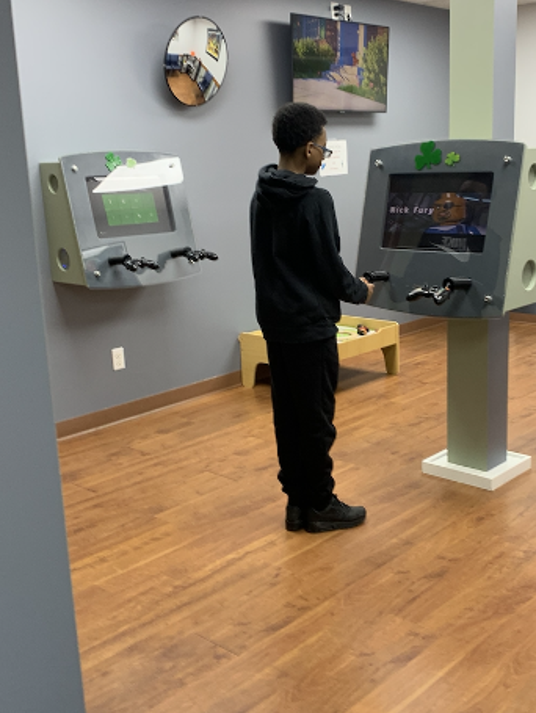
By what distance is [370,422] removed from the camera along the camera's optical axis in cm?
331

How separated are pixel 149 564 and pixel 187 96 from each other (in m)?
2.08

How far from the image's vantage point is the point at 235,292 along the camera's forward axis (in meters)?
3.90

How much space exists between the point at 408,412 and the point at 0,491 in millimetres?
2782

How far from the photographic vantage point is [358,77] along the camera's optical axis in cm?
419

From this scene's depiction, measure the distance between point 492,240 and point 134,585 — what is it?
50.4 inches

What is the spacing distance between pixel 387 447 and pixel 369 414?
0.40m

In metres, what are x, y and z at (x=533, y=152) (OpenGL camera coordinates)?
(0.70, 0.53, -2.15)

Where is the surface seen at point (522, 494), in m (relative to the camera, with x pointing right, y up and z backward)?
(0.78, -0.42, -2.52)

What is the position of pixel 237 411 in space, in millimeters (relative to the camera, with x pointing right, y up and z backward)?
(-127, -232, -3536)

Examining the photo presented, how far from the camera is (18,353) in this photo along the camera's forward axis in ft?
2.44

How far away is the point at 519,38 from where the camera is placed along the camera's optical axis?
433 cm

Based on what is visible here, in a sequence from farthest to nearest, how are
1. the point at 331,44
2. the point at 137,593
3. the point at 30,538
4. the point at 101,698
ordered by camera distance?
the point at 331,44 → the point at 137,593 → the point at 101,698 → the point at 30,538

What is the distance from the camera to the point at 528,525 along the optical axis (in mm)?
2317

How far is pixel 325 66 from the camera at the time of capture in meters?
4.01

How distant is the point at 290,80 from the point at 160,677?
300 centimetres

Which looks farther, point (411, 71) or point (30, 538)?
point (411, 71)

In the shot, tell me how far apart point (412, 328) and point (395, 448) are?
207 cm

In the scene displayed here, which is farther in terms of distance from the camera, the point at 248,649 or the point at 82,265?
the point at 82,265

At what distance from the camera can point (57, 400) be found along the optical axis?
3.30 metres

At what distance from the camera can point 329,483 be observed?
2.36 m

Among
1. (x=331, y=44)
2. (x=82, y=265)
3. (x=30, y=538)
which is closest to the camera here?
(x=30, y=538)

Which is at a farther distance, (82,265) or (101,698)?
(82,265)
